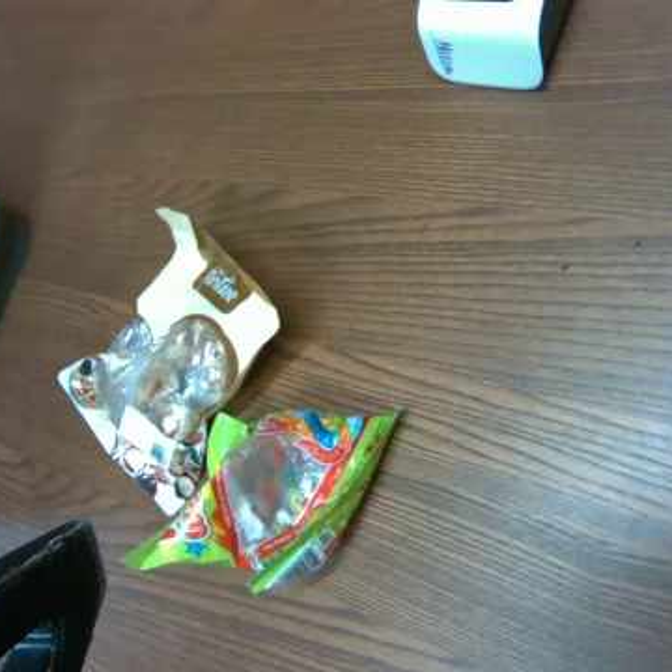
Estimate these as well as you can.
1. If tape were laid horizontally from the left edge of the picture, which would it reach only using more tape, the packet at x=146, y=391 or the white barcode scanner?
the white barcode scanner
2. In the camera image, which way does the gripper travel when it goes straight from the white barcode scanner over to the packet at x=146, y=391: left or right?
left
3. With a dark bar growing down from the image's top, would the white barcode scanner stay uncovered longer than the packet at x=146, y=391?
no
